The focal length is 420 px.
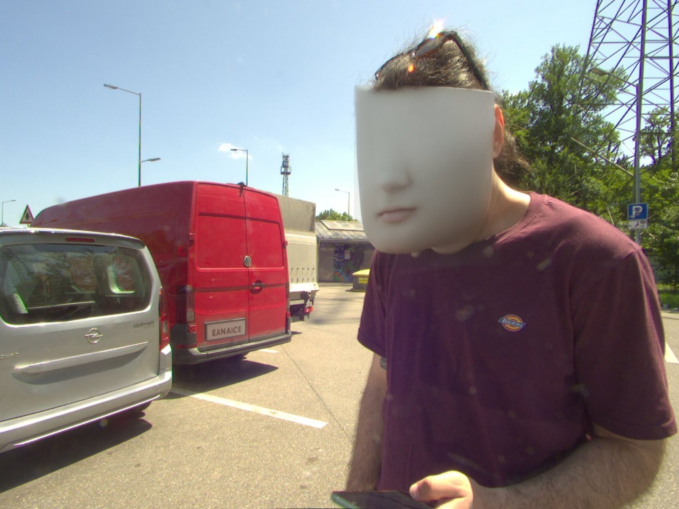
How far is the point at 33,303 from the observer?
2.82 metres

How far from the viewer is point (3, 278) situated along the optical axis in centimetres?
249

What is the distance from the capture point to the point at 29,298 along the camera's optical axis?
279 cm

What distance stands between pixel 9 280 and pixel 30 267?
210 millimetres

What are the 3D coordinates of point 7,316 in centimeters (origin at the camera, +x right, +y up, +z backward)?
(-252, -41, -250)

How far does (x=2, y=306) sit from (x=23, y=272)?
51cm

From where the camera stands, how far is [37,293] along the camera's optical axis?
2688 millimetres

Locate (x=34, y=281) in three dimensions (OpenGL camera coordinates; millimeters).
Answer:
(-2686, -203, -2909)

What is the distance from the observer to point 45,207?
6.47m

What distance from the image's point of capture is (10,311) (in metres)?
2.52

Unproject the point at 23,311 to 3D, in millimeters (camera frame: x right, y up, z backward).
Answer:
(-2547, -392, -2662)

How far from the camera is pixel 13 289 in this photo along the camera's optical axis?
104 inches

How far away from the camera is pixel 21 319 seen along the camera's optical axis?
2.54 meters

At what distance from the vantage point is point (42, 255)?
282 cm
